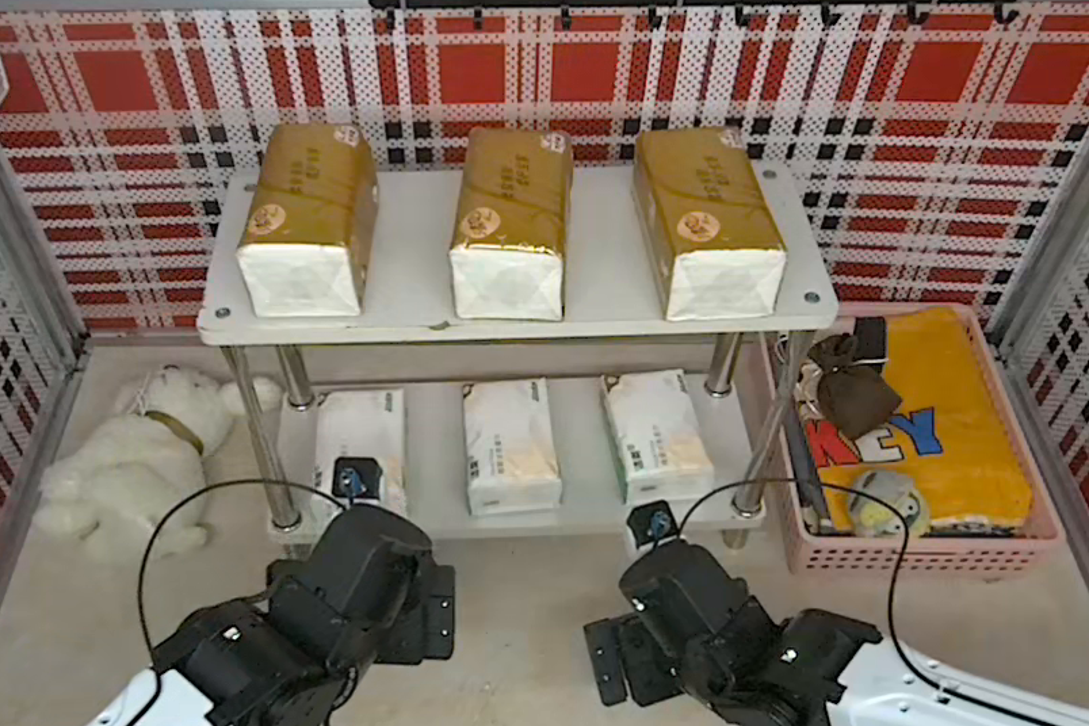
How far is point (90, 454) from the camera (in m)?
0.988
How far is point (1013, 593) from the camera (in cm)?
99.9
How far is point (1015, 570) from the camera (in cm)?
99.2
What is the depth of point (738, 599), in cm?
65.2
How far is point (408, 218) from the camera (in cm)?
84.9
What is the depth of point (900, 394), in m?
1.074
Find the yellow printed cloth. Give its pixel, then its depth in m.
(950, 431), 1.034 m
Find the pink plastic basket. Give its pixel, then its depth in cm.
(901, 451), 102.3 cm
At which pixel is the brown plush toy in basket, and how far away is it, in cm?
(855, 397), 104.4 cm
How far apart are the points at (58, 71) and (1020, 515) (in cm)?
106.2
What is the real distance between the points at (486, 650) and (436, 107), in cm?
56.6
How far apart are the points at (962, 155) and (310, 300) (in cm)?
76.7
